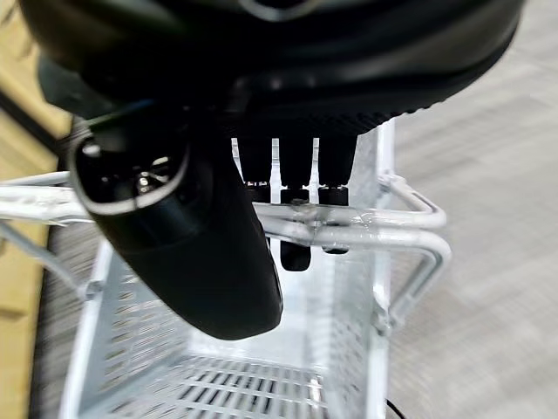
The photo places the surface at column 323, row 305 at a depth of 410 millimetres.
A string stretched from the surface at column 500, row 400 to the surface at column 21, row 307 would measure 1048 millimetres.
The real-world distance between the surface at column 512, row 121 and the surface at column 384, row 183 is approximately 838 millimetres.
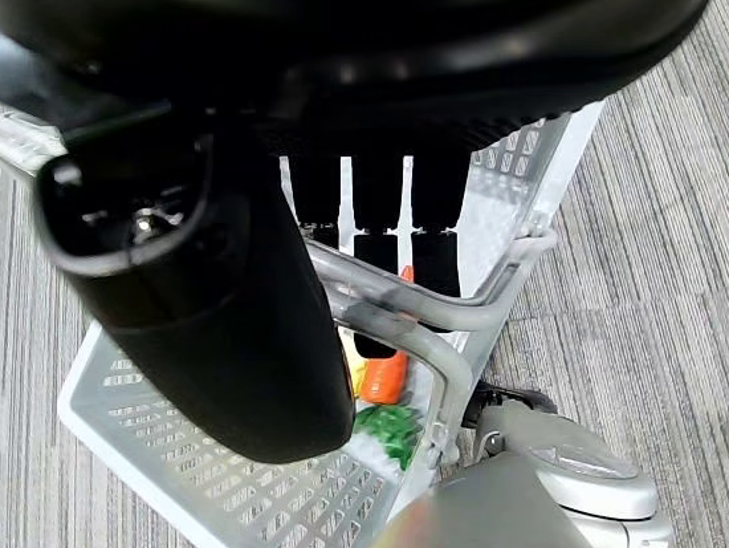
The photo places the surface at column 48, row 356 at a depth of 787 millimetres.
A string stretched from the surface at column 290, row 240 to the surface at column 48, row 356 would measure 972 millimetres.
The real-world distance between the surface at column 590, row 256 and the surface at column 567, row 504 is approximately 441 millimetres.
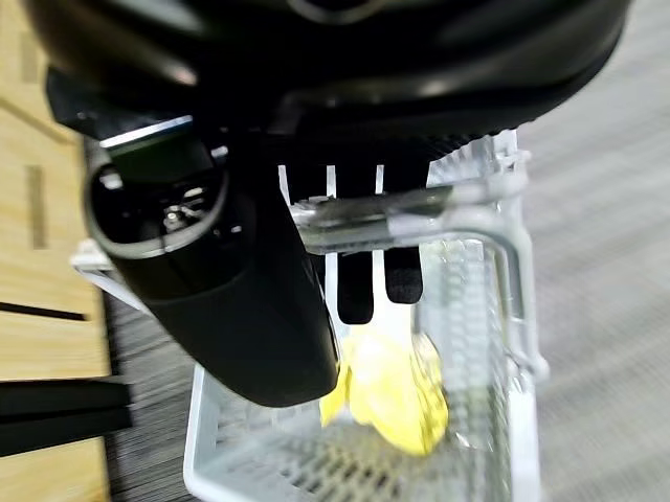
The photo places the surface at column 501, row 32 at a depth of 44 millimetres.
A string stretched from the surface at column 654, row 394 to the surface at column 501, row 32 would measure 679 millimetres.
The real-world distance between the surface at column 595, row 349 and the surface at column 515, row 199 is approximately 546 millimetres.
